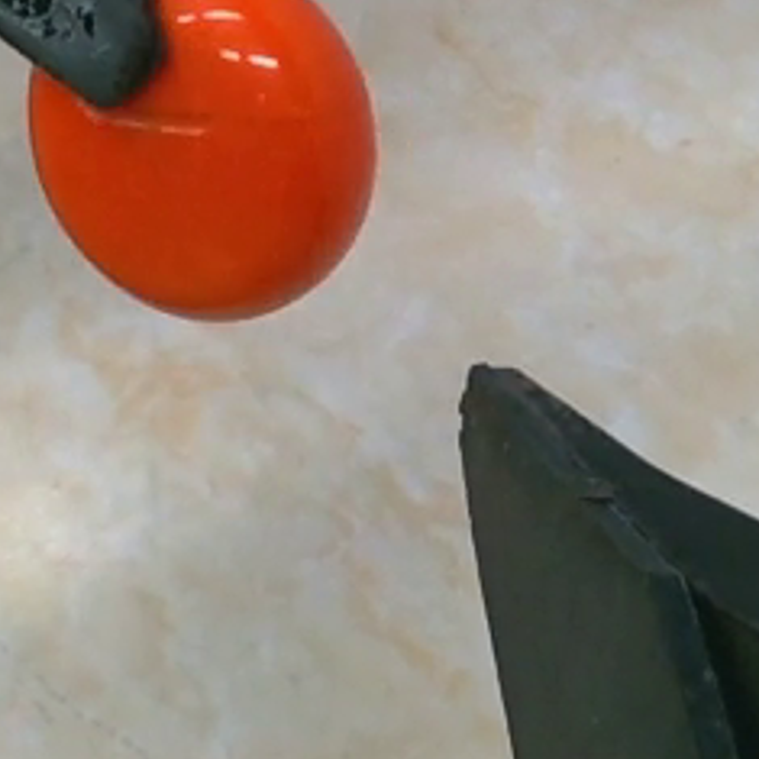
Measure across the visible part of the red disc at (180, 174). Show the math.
Real size: about 4.5 cm
Edges: (94, 266), (327, 19)
Apparent size = sqrt((327 - 94)^2 + (266 - 19)^2) = 340 px
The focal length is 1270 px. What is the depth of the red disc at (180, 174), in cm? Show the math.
Distance = focal length * real size / apparent size = 1270 * 4.5 / 340 = 16.8 cm
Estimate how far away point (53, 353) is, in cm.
47.7
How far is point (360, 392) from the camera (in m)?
0.46
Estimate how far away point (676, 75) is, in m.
0.55
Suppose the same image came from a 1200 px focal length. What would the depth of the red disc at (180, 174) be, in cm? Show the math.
Distance = focal length * real size / apparent size = 1200 * 4.5 / 340 = 15.9 cm
